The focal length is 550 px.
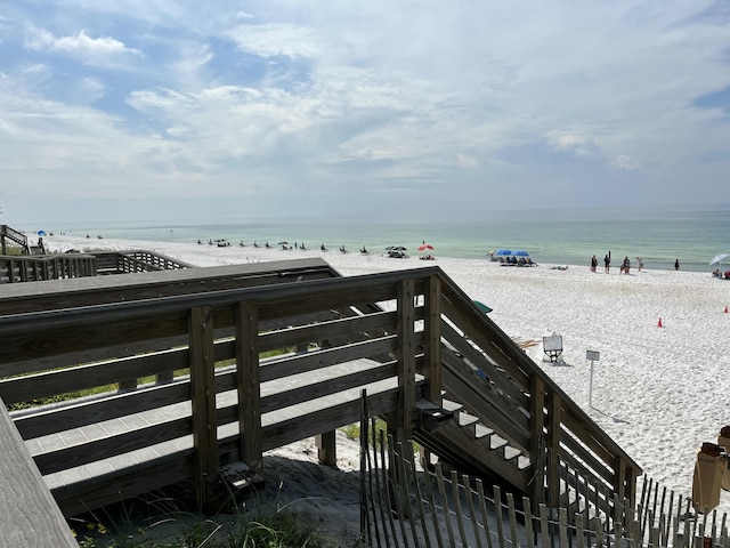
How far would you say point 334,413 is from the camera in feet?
14.3

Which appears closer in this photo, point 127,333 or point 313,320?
point 127,333

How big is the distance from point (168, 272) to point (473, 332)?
10.5ft

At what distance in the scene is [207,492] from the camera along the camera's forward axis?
3559mm

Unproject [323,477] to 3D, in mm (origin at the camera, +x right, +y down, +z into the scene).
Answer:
(-432, 2112, 5676)

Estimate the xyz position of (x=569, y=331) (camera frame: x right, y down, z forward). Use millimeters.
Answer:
(8185, 2303, 21875)

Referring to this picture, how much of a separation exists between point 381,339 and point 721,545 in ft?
9.68

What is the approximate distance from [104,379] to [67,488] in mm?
649

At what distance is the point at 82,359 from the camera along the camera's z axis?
3.00 m

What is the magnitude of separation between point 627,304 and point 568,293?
4.02m

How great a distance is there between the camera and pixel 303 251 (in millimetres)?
75125

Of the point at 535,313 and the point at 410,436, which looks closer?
the point at 410,436

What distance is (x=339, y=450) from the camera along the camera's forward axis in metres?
7.16

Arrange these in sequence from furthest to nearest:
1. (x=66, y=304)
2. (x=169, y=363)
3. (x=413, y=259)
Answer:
(x=413, y=259) → (x=66, y=304) → (x=169, y=363)

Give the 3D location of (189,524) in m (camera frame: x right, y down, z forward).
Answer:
(-1.11, 1.59, 3.47)

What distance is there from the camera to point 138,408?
3.26m

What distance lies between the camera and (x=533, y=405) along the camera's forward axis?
235 inches

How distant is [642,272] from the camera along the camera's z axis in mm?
44406

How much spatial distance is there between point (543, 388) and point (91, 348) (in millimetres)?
4631

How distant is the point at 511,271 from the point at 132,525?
43.4m

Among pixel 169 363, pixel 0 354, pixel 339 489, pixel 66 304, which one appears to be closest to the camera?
pixel 0 354

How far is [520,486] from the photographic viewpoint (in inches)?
233

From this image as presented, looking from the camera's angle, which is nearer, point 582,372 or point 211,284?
point 211,284
